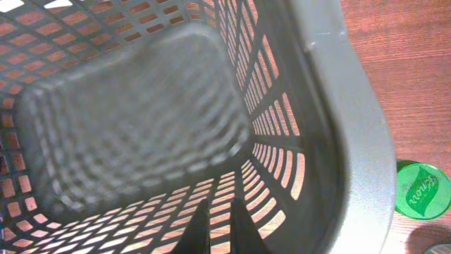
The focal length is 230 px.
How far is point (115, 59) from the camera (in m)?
0.36
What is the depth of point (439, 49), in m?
0.34
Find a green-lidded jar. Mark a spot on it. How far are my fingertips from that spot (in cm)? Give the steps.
Where the fingertips would meet: at (223, 210), depth ≈ 9.5 cm
Green-lidded jar: at (423, 189), depth ≈ 26.0 cm
Forward = object depth − fingertip depth = 26.0 − 9.5 = 16.5 cm
Right of the fingertips ≈ 23.0 cm
Down from the fingertips ≈ 3.8 cm
Total distance = √(forward² + right² + down²) = √(16.5² + 23.0² + 3.8²) = 28.6 cm
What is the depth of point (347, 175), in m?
0.09
